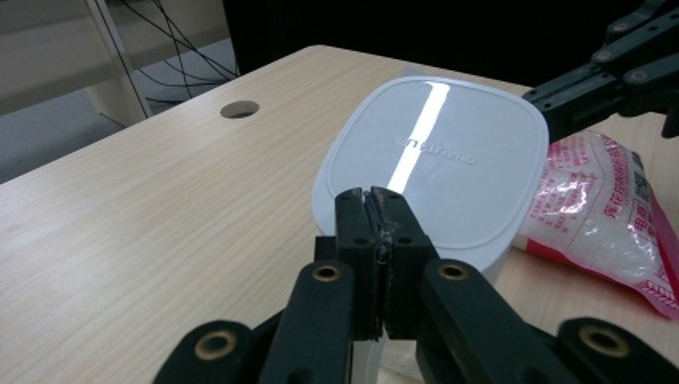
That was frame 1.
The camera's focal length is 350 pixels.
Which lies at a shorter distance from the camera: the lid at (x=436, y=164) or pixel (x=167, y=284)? lid at (x=436, y=164)
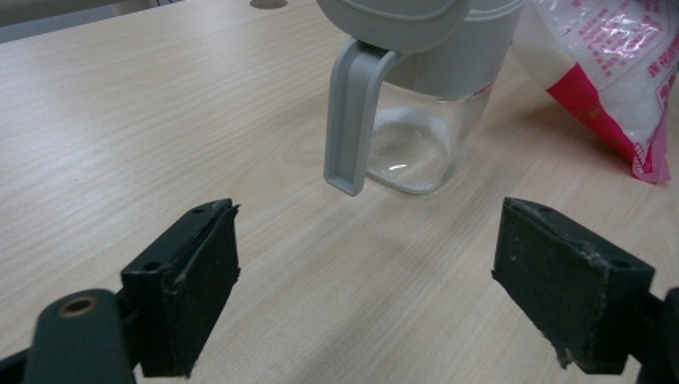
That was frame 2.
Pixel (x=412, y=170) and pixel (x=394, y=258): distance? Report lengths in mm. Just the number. 70
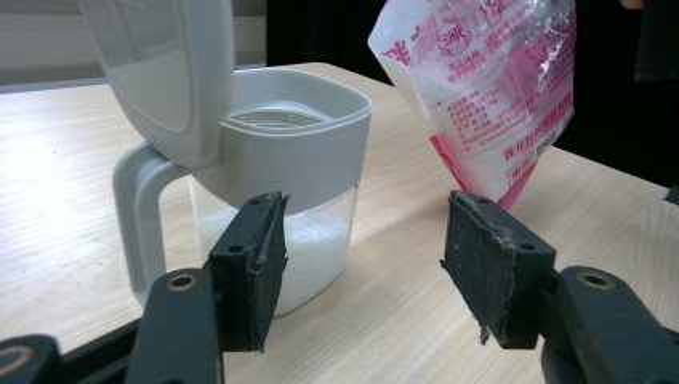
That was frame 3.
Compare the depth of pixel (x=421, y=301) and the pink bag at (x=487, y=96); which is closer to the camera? pixel (x=421, y=301)
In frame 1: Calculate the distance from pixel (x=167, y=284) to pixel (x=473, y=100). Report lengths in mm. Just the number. 223
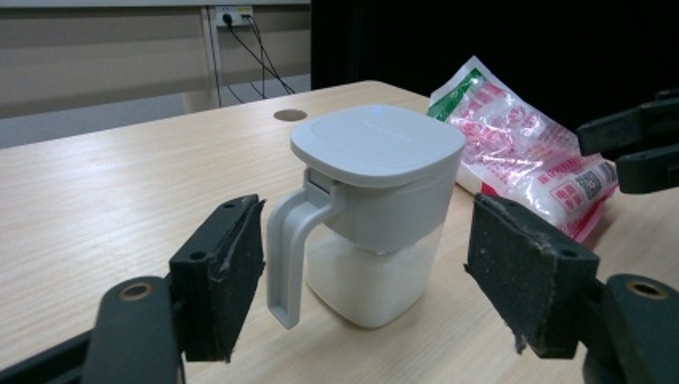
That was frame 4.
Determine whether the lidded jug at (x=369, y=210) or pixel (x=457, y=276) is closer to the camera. lidded jug at (x=369, y=210)
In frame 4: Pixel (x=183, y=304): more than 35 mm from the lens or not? yes
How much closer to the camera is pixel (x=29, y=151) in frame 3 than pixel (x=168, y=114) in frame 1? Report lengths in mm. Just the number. 151
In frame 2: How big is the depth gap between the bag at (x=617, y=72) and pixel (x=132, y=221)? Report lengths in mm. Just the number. 41
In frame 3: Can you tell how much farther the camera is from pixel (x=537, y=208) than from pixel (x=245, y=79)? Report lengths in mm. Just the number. 120
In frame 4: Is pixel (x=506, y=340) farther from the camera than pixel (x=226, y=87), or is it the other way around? pixel (x=226, y=87)
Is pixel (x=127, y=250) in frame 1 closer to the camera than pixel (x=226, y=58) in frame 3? no
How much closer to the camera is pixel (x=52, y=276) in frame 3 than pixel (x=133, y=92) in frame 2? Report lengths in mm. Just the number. 101
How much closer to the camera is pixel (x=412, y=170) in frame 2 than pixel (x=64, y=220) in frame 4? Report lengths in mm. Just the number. 59
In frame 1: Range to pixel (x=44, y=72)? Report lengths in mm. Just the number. 1151
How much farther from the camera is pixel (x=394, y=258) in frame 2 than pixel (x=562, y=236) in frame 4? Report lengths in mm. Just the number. 105
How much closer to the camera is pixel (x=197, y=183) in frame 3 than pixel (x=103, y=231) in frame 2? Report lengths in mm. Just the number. 34
